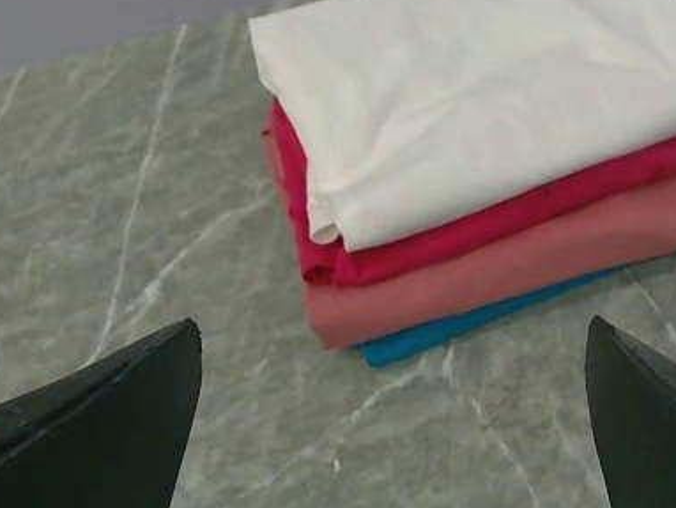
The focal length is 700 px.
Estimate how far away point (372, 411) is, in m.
0.428
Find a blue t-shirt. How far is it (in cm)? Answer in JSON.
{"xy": [436, 337], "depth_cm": 43.8}
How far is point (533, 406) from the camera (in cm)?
41.8
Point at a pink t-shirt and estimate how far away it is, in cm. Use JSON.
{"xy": [542, 266], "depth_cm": 41.8}
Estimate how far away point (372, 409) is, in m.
0.428
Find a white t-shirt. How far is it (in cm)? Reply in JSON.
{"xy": [489, 62], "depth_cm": 45.0}
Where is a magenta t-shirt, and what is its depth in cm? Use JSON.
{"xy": [436, 239], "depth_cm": 40.4}
